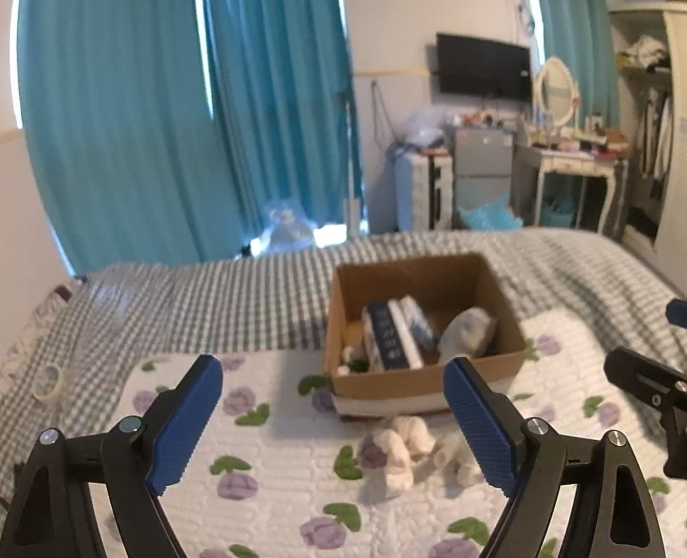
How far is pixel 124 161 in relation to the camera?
0.953m

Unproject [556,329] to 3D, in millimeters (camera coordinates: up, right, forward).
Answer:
(-82, 344, 424)

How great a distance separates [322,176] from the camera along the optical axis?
7.059 ft

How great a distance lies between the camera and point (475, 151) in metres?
1.635

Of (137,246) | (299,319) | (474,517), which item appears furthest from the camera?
(137,246)

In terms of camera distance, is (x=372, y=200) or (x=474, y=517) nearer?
(x=474, y=517)

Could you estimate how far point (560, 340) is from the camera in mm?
406

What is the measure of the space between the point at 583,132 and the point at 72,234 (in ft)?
9.816

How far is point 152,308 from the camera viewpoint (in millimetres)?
566

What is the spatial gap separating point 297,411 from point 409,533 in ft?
0.683

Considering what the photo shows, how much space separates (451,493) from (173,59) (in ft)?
6.429

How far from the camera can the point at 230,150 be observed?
1.969m

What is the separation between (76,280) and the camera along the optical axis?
64.8 centimetres

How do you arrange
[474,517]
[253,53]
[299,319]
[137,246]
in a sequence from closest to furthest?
1. [474,517]
2. [299,319]
3. [137,246]
4. [253,53]

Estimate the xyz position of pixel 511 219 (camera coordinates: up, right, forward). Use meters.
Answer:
(0.313, 0.894, 1.487)

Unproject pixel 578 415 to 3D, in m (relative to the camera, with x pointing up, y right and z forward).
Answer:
(-0.181, 0.315, 0.307)

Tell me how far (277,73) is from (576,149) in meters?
2.117

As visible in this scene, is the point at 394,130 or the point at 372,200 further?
the point at 372,200

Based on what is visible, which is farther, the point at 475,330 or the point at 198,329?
the point at 198,329

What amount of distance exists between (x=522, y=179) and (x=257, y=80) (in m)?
1.964

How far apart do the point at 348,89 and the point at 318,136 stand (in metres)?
0.398

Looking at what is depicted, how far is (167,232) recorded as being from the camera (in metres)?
1.279

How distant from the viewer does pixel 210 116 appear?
1.749m
